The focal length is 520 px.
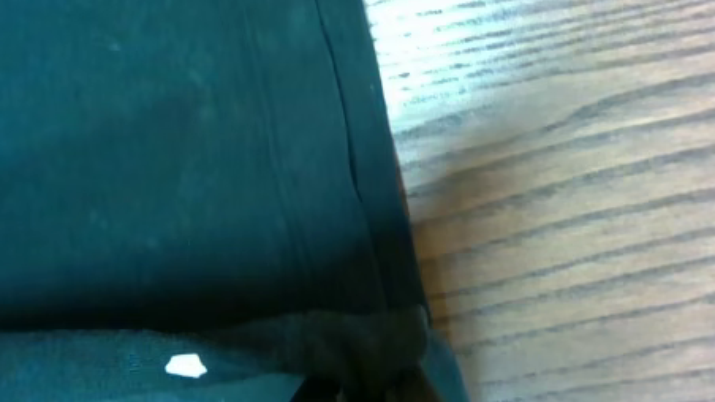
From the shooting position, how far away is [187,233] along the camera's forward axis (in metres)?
0.155

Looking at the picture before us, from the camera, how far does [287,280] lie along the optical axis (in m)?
0.153

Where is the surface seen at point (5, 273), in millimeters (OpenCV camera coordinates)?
(-111, 23, 163)

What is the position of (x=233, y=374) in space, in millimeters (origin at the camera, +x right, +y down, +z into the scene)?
(-37, 52, 155)

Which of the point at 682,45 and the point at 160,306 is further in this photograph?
the point at 160,306

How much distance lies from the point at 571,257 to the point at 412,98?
6.6 cm

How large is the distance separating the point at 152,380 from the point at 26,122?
0.287 ft

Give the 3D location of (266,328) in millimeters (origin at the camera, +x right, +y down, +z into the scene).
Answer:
(-27, 37, 152)

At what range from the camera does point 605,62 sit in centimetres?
14.1

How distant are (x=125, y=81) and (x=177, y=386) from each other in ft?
0.305

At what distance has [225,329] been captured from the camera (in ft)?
0.509

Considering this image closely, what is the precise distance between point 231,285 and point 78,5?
95 mm

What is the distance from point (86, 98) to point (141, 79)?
19 millimetres

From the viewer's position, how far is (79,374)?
15.9 cm

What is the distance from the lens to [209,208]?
15.3 cm

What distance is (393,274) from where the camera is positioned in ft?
0.496

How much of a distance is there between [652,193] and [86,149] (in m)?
0.167

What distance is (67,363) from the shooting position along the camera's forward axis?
0.523 ft

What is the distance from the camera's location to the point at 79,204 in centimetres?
15.8
